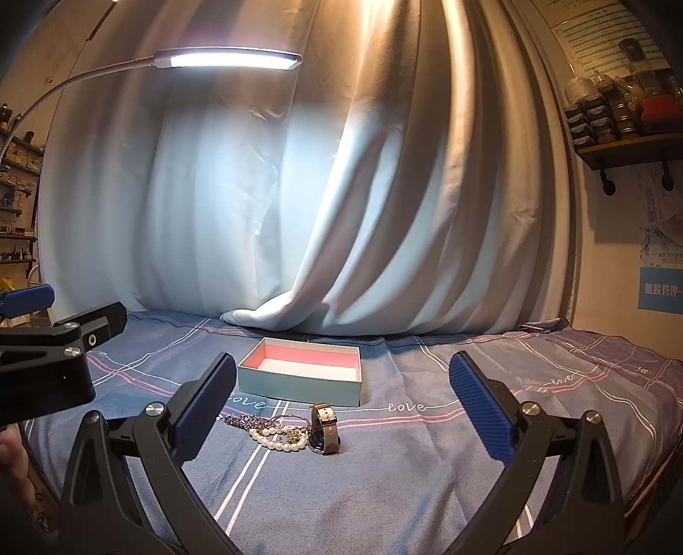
true distance the point at (x=153, y=448) to the point at (x=169, y=326)	73.0 cm
deeper of the point at (x=153, y=448) and the point at (x=355, y=448)	the point at (x=355, y=448)
lens-to-point at (x=240, y=225) distance	65.0 cm
the point at (x=375, y=185) / the point at (x=316, y=467) distance	50.8 cm
the point at (x=316, y=467) range from camera	23.3 cm
true distance the point at (x=355, y=448) to the point at (x=240, y=225)	58.2 cm
depth to the point at (x=375, y=185)	52.9 cm
